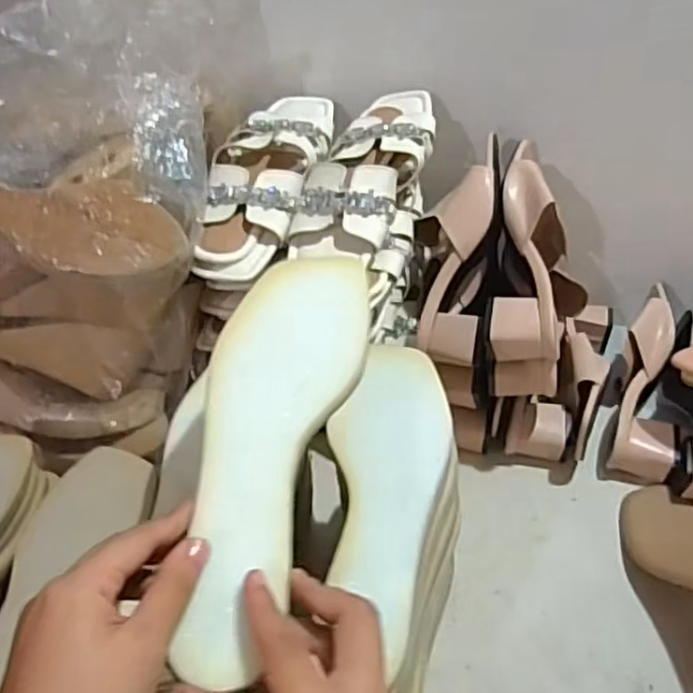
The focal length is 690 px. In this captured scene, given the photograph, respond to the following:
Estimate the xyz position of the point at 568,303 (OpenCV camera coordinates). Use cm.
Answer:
(23.9, -4.7, 72.7)

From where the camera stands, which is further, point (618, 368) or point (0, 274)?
point (618, 368)

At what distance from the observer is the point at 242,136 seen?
683mm

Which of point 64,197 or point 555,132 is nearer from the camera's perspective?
point 64,197

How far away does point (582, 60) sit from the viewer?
2.176 ft

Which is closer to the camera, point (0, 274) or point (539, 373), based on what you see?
point (0, 274)

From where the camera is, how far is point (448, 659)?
0.586m

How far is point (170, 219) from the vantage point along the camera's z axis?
1.799 ft

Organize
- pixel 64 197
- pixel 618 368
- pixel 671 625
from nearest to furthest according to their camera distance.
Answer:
1. pixel 64 197
2. pixel 671 625
3. pixel 618 368

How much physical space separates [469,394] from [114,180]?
384mm

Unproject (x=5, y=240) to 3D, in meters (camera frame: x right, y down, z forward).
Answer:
(-0.259, -0.082, 0.536)

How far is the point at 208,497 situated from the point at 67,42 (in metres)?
0.438

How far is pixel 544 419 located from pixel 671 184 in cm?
29.8

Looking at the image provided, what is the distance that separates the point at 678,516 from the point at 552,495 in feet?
0.383

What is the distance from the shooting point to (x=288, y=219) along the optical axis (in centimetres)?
62.3

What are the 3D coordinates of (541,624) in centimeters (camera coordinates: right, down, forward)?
(17.0, 23.9, 60.3)

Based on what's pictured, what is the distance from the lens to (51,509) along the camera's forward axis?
539 millimetres

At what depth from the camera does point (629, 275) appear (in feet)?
2.645

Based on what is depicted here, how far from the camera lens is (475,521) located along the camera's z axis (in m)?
0.675

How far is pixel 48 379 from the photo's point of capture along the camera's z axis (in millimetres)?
604

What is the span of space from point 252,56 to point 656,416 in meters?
0.593

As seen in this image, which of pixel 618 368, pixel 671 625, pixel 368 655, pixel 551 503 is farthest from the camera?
pixel 618 368

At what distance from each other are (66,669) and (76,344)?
35.5 centimetres
